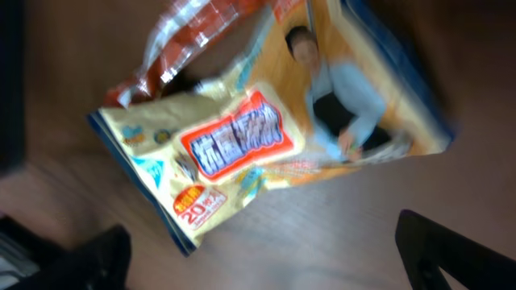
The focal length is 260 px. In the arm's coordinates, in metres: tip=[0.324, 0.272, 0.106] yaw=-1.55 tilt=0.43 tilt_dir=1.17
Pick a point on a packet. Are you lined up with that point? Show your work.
Packet: at (316, 109)
Where the gripper would land: (303, 171)
Offset right in the picture ≈ 0.008 m
Offset up in the picture ≈ 0.040 m
Picture right, in the arm's axes = (cos(yaw), sin(yaw)) = (cos(-1.55), sin(-1.55)) = (0.021, -1.000)
Picture up, in the arm's axes = (-sin(yaw), cos(yaw)) = (1.000, 0.021)
Move = offset right · picture right + offset up · picture up = 0.008 · (0.021, -1.000) + 0.040 · (1.000, 0.021) = (0.040, -0.007) m
New position = tip + move = (0.324, 0.272) + (0.040, -0.007) = (0.364, 0.265) m
Length of the move = √(0.040² + (-0.007)²) = 0.041 m
Lined up (within 0.02 m)? 0.041 ≥ 0.02, so no
